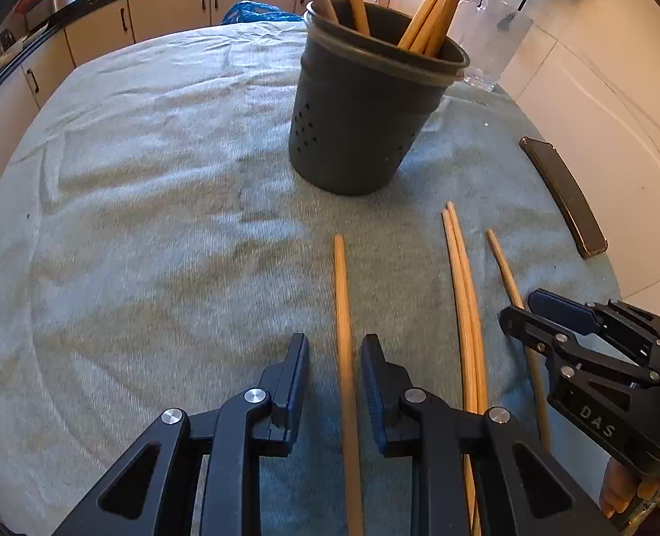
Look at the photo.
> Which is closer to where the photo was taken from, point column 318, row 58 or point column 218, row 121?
Closer: point column 318, row 58
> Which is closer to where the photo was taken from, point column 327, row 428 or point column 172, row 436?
Closer: point column 172, row 436
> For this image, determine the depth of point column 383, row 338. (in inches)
The camera is 5.3 in from point column 383, row 338.
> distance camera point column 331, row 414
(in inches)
Roughly 4.6 in.
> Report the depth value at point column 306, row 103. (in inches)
Estimated at 4.8 in.
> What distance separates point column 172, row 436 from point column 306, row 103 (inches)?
Roughly 5.8 in.
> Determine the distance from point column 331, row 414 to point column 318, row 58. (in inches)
roughly 6.3 in
